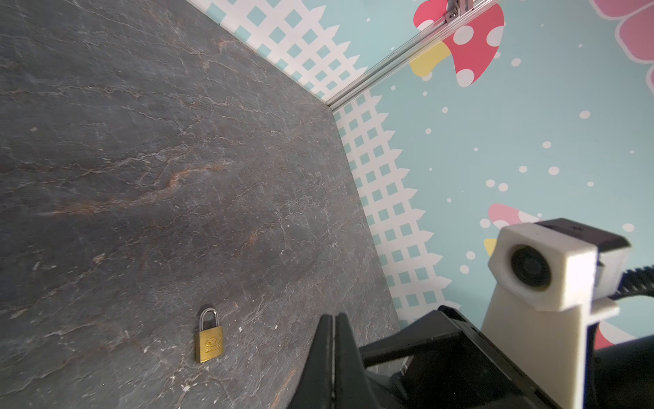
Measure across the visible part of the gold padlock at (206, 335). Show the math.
Actual size ≈ 2.3 cm
Endpoints: (197, 335), (222, 335)
Size in pixels = 222 − 197 = 25 px
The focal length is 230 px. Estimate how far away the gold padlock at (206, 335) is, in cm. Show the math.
Distance = focal length × actual size / size in pixels = 230 × 2.3 / 25 = 21.2 cm
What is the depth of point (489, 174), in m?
0.567
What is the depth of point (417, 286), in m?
0.640
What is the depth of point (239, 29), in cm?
48.2
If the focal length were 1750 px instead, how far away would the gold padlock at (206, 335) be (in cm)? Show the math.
Distance = focal length × actual size / size in pixels = 1750 × 2.3 / 25 = 161.0 cm
